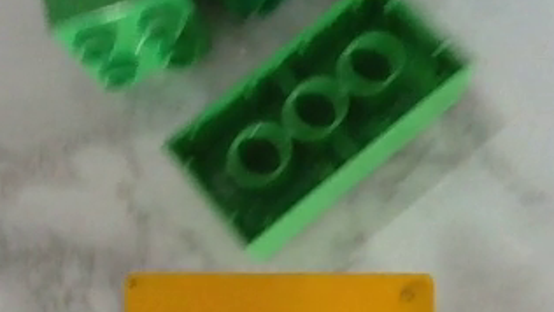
**Question:** Measured side to side, is the green lego at pixel (x=277, y=151) larger than 0.6 inches? True or false?
**Answer:** True.

